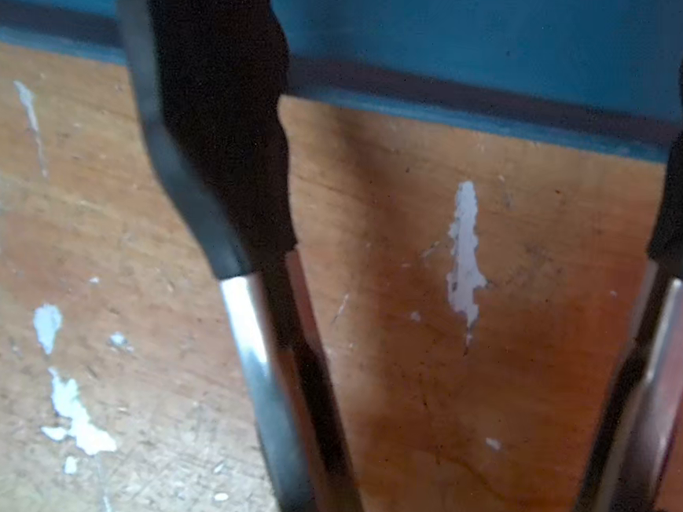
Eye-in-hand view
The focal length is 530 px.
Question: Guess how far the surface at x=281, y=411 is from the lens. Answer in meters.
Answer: 0.088m

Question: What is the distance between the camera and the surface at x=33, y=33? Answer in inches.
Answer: 4.4in

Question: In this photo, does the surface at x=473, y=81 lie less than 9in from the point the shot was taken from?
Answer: yep

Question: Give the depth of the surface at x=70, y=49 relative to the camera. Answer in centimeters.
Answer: 11.1cm

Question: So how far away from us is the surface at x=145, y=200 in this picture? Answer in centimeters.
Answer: 12.5cm

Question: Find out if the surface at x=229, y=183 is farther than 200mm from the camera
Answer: nope

